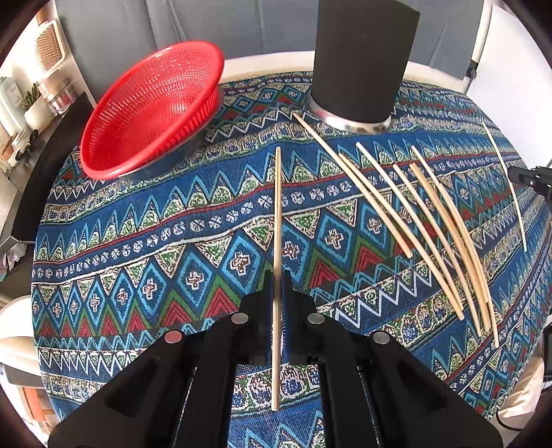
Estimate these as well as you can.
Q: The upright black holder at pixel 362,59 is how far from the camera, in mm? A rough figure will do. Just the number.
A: 143
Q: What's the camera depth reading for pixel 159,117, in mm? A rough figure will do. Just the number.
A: 216
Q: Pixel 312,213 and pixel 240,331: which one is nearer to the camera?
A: pixel 240,331
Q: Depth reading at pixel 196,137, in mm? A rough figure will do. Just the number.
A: 186
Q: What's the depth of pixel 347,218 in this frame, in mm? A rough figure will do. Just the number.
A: 165
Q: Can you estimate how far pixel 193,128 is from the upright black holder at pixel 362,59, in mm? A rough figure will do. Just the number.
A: 169
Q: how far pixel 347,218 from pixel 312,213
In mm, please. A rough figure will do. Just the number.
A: 29
